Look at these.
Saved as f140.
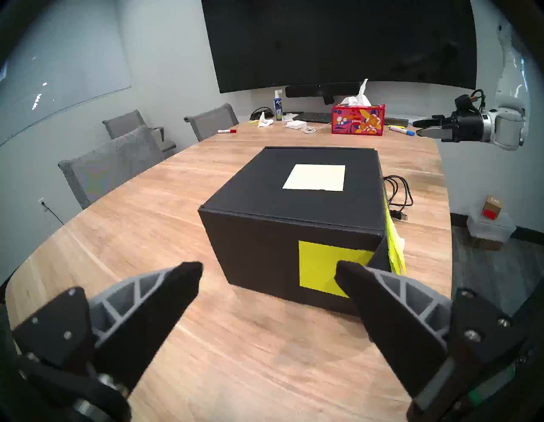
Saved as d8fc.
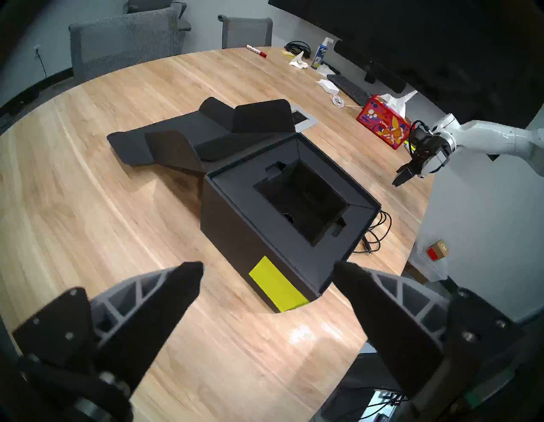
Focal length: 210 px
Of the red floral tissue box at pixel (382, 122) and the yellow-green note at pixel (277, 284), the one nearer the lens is the yellow-green note.
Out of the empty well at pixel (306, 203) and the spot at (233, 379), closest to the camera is the spot at (233, 379).
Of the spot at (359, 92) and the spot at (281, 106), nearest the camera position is the spot at (281, 106).
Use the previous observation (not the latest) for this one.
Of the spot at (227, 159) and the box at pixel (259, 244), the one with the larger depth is the spot at (227, 159).
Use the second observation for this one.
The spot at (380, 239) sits 51 cm from the camera.
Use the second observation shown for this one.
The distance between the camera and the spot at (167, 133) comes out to 28 cm.
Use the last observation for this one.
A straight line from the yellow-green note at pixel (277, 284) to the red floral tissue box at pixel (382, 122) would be 88 cm long.
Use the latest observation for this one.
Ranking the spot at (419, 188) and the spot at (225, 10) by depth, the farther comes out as the spot at (225, 10).
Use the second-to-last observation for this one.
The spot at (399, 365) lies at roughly 6 cm from the camera.
